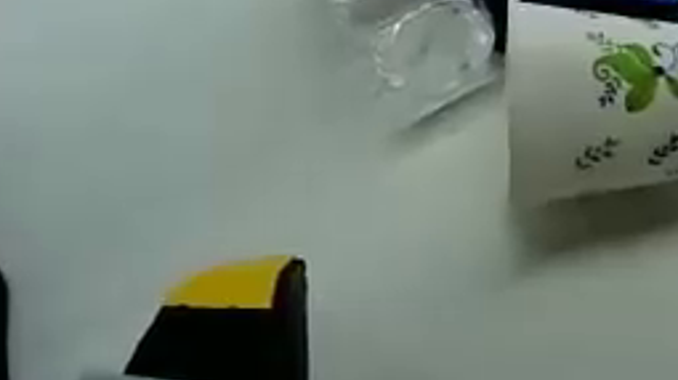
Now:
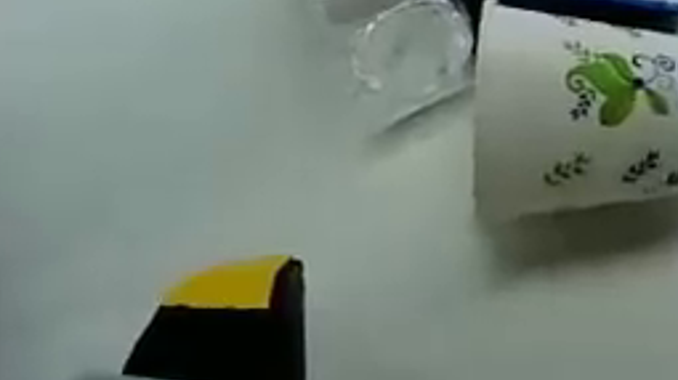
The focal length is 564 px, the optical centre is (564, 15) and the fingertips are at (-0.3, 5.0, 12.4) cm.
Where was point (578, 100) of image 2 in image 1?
[605, 88]
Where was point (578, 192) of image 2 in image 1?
[605, 176]
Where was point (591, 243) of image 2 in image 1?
[613, 226]
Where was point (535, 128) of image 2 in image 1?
[566, 116]
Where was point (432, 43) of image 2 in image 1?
[452, 41]
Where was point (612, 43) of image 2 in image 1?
[633, 34]
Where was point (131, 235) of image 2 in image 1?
[146, 242]
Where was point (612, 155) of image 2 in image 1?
[638, 139]
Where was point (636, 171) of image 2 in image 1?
[660, 154]
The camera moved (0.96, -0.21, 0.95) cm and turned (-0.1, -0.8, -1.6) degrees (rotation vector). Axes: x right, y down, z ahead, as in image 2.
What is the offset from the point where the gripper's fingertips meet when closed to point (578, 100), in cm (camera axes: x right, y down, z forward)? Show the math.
In image 1: (605, 88)
Lens distortion: small
With the camera's turn undone = (605, 88) rotated by (0.1, 0.8, 1.6) degrees = (611, 88)
Shift in x = 611 - 578 = 33 px
Pixels from centre = 611 - 564 = 47 px
Depth = (focal length * move right - pixels from centre * move ahead) / shift = (564 * 0.96 - 47 * 0.95) / 33 = (541.44 - 44.65) / 33 = 496.79 / 33 = 15.1 cm
Right of the camera = (x - centre x) * depth / focal length = (578 - 564) * 15.1 / 564 = 0.4 cm
Down from the camera = (y - centre y) * depth / focal length = (100 - 15) * 15.1 / 564 = 2.3 cm
Offset = (right, down, depth) - fingertips = (0.4, 2.3, 15.1) - (-0.3, 5.0, 12.4) = (0.7, -2.7, 2.7) cm
Between the fingers? no
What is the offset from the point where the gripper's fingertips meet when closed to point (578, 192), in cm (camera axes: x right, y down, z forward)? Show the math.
In image 1: (605, 176)
Lens distortion: small
With the camera's turn undone = (605, 176) rotated by (0.1, 0.8, 1.6) degrees = (608, 176)
Shift in x = 608 - 578 = 30 px
Pixels from centre = 608 - 564 = 44 px
Depth = (focal length * move right - pixels from centre * move ahead) / shift = (564 * 0.96 - 44 * 0.95) / 30 = (541.44 - 41.8) / 30 = 499.64 / 30 = 16.7 cm
Right of the camera: about 0.4 cm
Down from the camera: about 5.4 cm
Offset = (right, down, depth) - fingertips = (0.4, 5.4, 16.7) - (-0.3, 5.0, 12.4) = (0.7, 0.4, 4.3) cm
Between the fingers? no
